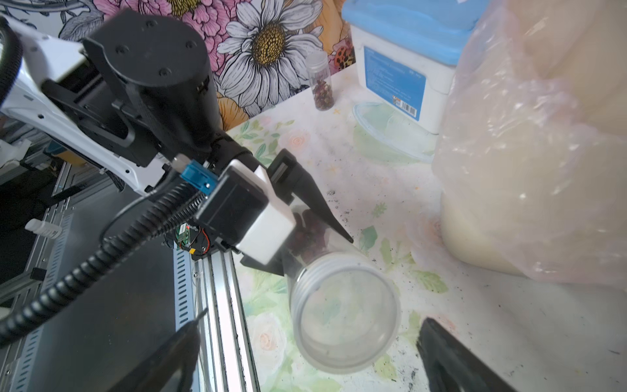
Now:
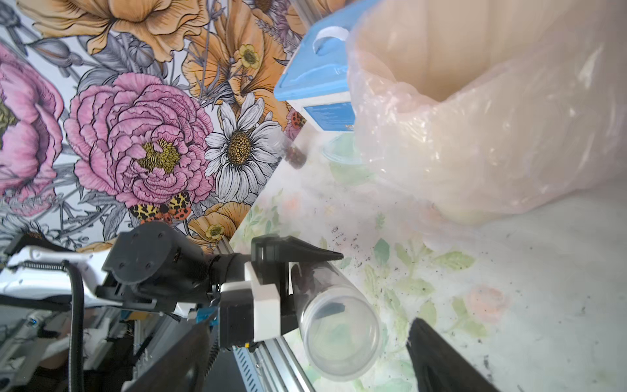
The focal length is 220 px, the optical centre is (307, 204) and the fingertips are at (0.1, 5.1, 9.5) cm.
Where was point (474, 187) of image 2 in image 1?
[529, 240]
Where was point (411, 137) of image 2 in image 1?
[545, 154]
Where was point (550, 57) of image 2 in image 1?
out of view
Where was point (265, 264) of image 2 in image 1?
[280, 182]
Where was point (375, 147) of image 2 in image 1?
[478, 139]
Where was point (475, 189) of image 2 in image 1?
[528, 243]
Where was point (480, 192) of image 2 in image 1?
[527, 247]
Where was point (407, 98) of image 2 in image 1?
[571, 105]
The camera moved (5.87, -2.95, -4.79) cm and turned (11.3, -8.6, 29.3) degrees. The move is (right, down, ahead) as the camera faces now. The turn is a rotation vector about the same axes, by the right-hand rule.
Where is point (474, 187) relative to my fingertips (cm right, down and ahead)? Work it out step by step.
Match in image 1: (529, 240)
Lens distortion: small
Without the rotation = (529, 240) rotated by (-11.3, 8.6, -29.3) degrees = (605, 148)
Parallax in x = 605 − 474 = 131 px
Pixels from centre = 605 − 307 = 298 px
Depth = (focal length × move right − pixels from centre × move ahead) ÷ parallax = (220 × 5.87 − 298 × (-4.79)) ÷ 131 = (1291.4 − (-1427.42)) ÷ 131 = 2718.82 ÷ 131 = 20.8 cm
Right of the camera = (x − centre x) × depth ÷ focal length = (474 − 307) × 20.8 ÷ 220 = 15.8 cm
Down from the camera = (y − centre y) × depth ÷ focal length = (187 − 204) × 20.8 ÷ 220 = -1.6 cm
From the fingertips = (right, down, depth) − fingertips = (15.8, -1.6, 20.8) − (0.1, 5.1, 9.5) = (15.7, -6.7, 11.3) cm
If I closed now, would that point be between the fingertips? no
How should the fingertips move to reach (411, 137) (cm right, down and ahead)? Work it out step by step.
Match in image 1: (545, 154)
Lens distortion: small
Without the rotation = (545, 154) rotated by (-11.3, 8.6, -29.3) degrees = (550, 64)
Parallax in x = 550 − 411 = 139 px
Pixels from centre = 550 − 307 = 243 px
Depth = (focal length × move right − pixels from centre × move ahead) ÷ parallax = (220 × 5.87 − 243 × (-4.79)) ÷ 139 = (1291.4 − (-1163.97)) ÷ 139 = 2455.37 ÷ 139 = 17.7 cm
Right of the camera ≈ 8.4 cm
Down from the camera ≈ -5.0 cm
From the fingertips = (right, down, depth) − fingertips = (8.4, -5.0, 17.7) − (0.1, 5.1, 9.5) = (8.3, -10.1, 8.2) cm
If I closed now, would that point be between the fingertips? no
